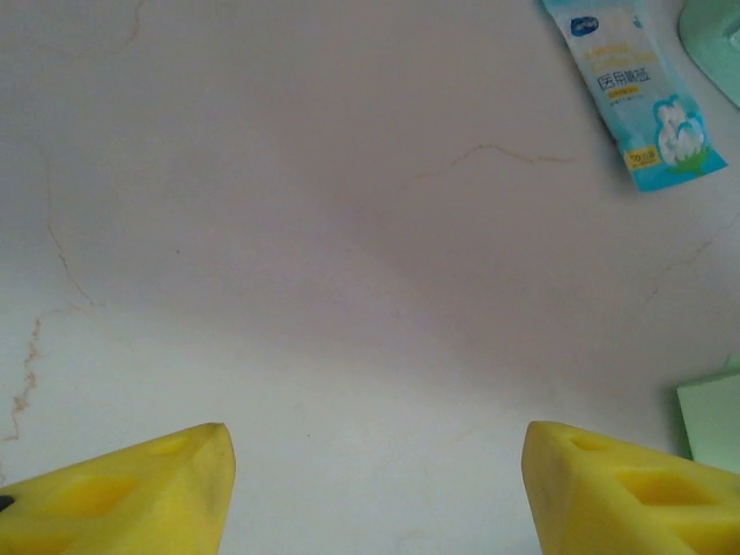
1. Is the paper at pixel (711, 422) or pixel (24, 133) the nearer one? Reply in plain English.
Between pixel (24, 133) and the paper at pixel (711, 422), the nearer to the camera turns out to be pixel (24, 133).
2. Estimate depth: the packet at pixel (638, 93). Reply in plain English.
The packet at pixel (638, 93) has a depth from the camera of 0.323 m.
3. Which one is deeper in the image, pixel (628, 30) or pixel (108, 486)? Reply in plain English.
Depth comparison of pixel (108, 486) and pixel (628, 30): the farther is pixel (628, 30).
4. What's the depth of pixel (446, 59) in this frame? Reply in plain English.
The depth of pixel (446, 59) is 0.307 m.
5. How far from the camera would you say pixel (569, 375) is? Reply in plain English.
By my estimate, pixel (569, 375) is 0.288 m from the camera.
